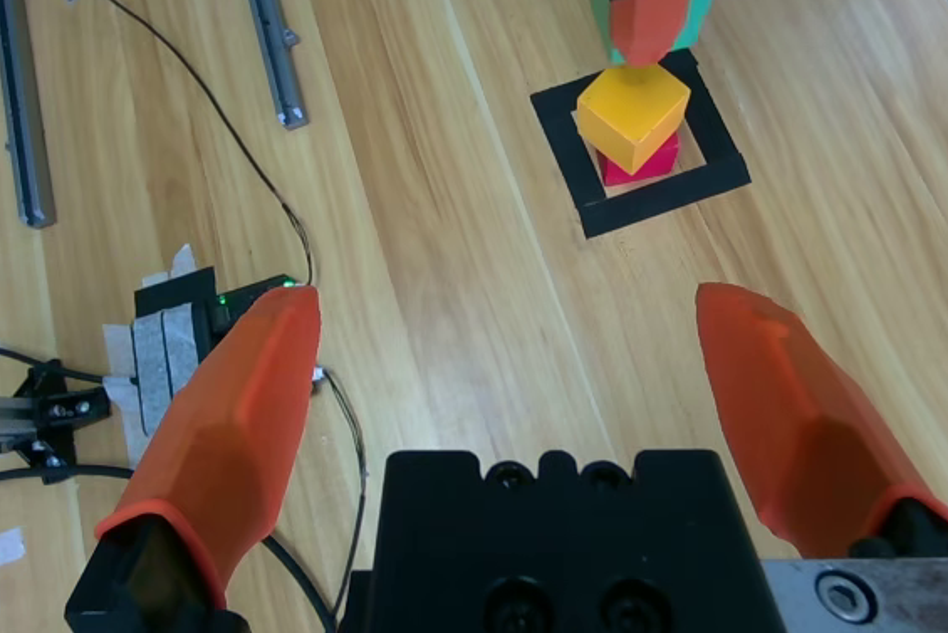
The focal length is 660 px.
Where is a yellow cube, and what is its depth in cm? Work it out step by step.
Location: (630, 109)
Opposite edges: (596, 147), (665, 71)
Apparent span = √((665 − 596)² + (147 − 71)²) = 103 px
Real span ≈ 5.0 cm
Depth = focal length × real span ÷ apparent span = 660 × 5.0 ÷ 103 = 32.0 cm
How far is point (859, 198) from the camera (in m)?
0.372
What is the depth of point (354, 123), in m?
0.431
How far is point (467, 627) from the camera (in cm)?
6.3
